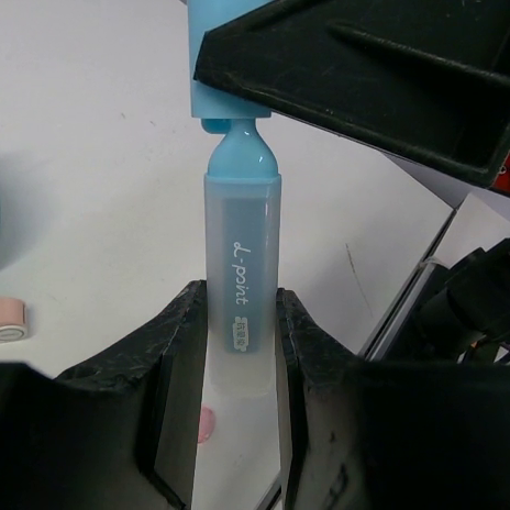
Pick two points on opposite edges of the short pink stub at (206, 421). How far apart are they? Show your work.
Real size ≈ 2.6 cm
Edge pixels: (205, 440), (208, 408)
Apparent size = √((208 - 205)² + (440 - 408)²) = 32 px
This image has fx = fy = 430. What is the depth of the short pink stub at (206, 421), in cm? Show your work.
Distance = focal length × real size / apparent size = 430 × 2.6 / 32 = 34.9 cm
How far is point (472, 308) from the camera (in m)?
0.398
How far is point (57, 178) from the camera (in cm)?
45.2
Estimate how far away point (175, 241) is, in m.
0.455
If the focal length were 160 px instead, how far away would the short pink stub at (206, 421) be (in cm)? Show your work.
Distance = focal length × real size / apparent size = 160 × 2.6 / 32 = 13.0 cm
